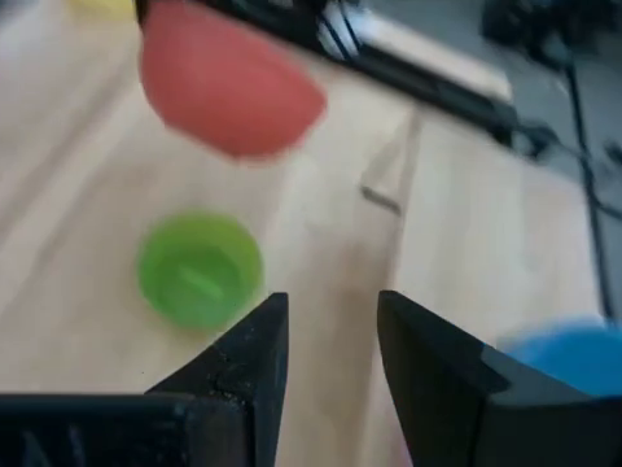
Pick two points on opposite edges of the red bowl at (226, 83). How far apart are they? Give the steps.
Physical size ≈ 12.7 cm
Edge pixels: (142, 42), (308, 128)
Apparent size = sqrt((308 - 142)^2 + (128 - 42)^2) = 187 px
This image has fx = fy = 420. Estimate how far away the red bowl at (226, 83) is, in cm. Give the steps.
Depth = focal length * physical size / apparent size = 420 * 12.7 / 187 = 28.5 cm
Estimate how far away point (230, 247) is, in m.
0.45
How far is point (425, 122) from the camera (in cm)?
43.0
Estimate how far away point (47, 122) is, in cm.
48.0
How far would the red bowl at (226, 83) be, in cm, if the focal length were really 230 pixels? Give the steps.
Depth = focal length * physical size / apparent size = 230 * 12.7 / 187 = 15.6 cm
